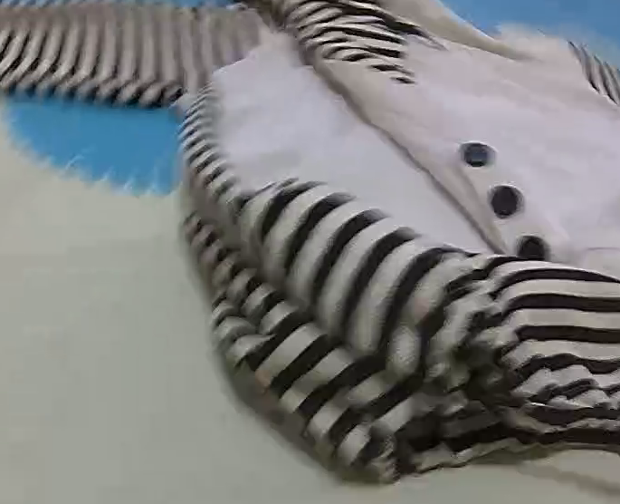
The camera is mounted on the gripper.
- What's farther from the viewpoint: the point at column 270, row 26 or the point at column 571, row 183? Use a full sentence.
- Ranking the point at column 270, row 26 and the point at column 571, row 183 by depth, the farther comes out as the point at column 270, row 26.
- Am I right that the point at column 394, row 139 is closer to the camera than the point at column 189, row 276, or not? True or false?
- false
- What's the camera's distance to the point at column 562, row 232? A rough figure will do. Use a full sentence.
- The range from the camera to the point at column 562, row 232 is 348 mm.
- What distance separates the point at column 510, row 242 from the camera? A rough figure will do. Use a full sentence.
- Seen from the camera, the point at column 510, row 242 lies at a depth of 334 mm.
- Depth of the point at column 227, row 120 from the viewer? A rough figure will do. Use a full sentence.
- The distance between the lens and the point at column 227, row 120 is 370 mm.
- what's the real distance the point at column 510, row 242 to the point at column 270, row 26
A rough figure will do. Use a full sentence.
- The 3D distance between the point at column 510, row 242 and the point at column 270, row 26 comes to 274 mm.
